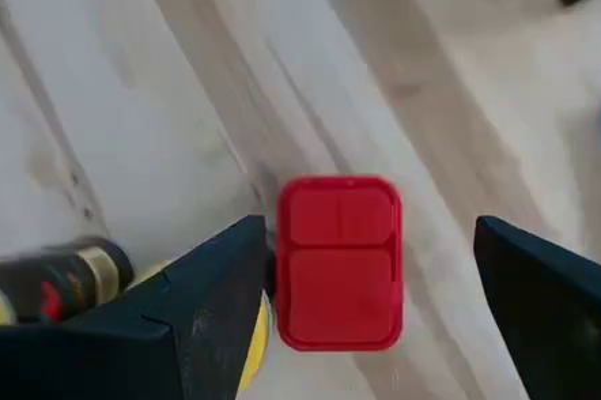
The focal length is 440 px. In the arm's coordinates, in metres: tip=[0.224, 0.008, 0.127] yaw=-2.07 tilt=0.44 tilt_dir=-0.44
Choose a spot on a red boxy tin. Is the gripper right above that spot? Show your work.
Red boxy tin: pixel (340, 211)
Going straight down, the gripper lands at: (364, 220)
Gap right in the image: about -0.009 m
Gap up in the image: about 0.003 m
Image right, in the arm's axes = (cos(yaw), sin(yaw)) = (cos(-2.07), sin(-2.07)) = (-0.479, -0.878)
Image up, in the arm's axes = (-sin(yaw), cos(yaw)) = (0.878, -0.479)
Move = gap right * image right + gap up * image up = -0.009 * (-0.479, -0.878) + 0.003 * (0.878, -0.479) = (0.007, 0.006) m
Target = tip + move = (0.224, 0.008) + (0.007, 0.006) = (0.231, 0.014) m
Length of the move = sqrt(0.007^2 + 0.006^2) = 0.009 m
Lined up (within 0.02 m)? 0.009 < 0.02, so yes
